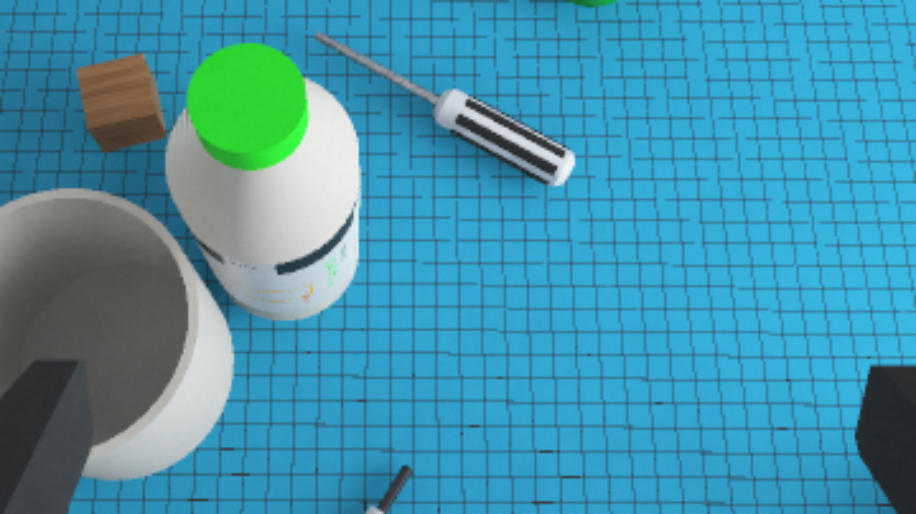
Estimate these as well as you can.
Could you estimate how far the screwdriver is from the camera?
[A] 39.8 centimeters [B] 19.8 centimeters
A
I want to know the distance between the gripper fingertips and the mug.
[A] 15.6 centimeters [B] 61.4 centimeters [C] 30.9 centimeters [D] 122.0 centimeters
C
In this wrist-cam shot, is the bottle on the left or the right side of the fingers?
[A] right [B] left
B
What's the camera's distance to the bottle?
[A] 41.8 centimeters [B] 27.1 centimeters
B
